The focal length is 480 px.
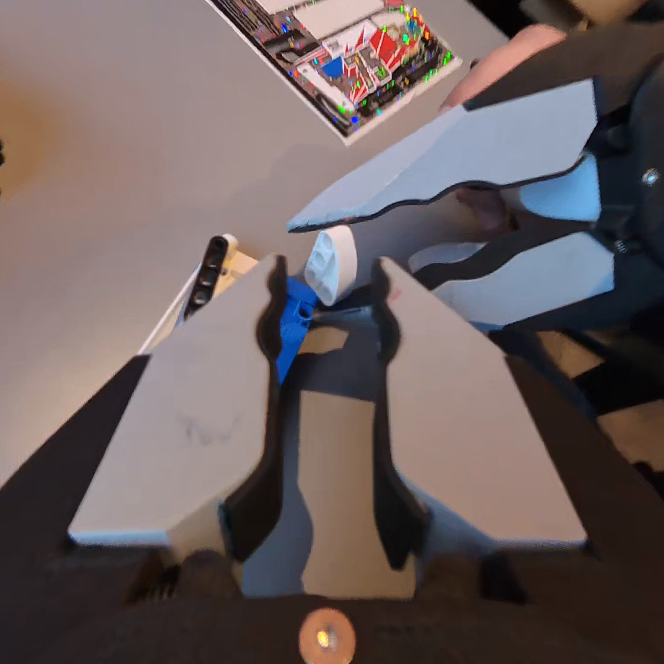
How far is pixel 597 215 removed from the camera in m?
0.168

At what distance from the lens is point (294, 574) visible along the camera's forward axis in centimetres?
17.2

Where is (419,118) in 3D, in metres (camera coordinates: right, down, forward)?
(0.057, -0.137, 0.298)

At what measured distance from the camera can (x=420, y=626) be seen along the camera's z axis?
5.3cm

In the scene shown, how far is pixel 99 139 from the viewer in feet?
0.631

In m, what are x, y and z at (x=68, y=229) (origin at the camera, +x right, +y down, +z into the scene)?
(-0.097, -0.038, 0.175)

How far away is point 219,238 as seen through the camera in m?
0.186

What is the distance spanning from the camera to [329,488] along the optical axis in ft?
0.617

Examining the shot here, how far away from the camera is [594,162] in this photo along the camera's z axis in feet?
0.531

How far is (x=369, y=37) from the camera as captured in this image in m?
0.303

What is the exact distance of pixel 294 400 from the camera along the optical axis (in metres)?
0.194

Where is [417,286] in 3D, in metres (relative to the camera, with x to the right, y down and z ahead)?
(0.021, -0.011, 0.116)

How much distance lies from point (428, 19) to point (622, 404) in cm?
34.0
